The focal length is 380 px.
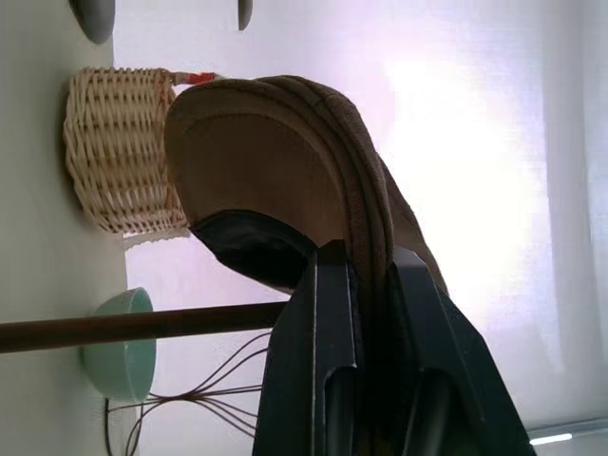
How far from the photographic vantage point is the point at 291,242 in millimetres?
130

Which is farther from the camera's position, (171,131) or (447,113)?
(447,113)

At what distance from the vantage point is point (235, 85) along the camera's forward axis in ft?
0.350

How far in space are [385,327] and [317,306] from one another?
1.7cm

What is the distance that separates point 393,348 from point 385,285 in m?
0.013

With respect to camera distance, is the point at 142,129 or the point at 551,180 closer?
the point at 142,129

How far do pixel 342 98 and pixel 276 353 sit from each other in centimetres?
6.0

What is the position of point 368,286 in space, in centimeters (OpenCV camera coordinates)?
(1.4, 1.2, 7.7)

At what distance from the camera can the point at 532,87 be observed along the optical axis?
0.796 meters

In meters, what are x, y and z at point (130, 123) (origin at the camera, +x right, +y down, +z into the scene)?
(-0.145, -0.089, 0.321)

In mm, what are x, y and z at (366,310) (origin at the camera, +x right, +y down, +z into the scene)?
(14, 17, 77)

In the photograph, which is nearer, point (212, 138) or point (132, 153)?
point (212, 138)

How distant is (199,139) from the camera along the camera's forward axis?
0.130 metres

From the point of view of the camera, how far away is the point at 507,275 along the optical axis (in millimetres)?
836

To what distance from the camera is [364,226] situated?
0.078 meters

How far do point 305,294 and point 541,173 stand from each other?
93.2 centimetres

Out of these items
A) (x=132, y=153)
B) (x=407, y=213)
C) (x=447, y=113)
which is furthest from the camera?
(x=447, y=113)

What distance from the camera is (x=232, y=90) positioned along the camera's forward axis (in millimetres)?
108

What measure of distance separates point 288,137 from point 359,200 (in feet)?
0.118

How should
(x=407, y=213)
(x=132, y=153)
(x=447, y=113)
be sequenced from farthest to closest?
1. (x=447, y=113)
2. (x=132, y=153)
3. (x=407, y=213)

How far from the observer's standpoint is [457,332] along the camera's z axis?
0.065 m

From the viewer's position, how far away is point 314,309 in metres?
0.067

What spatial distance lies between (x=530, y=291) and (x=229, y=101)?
3.099 feet
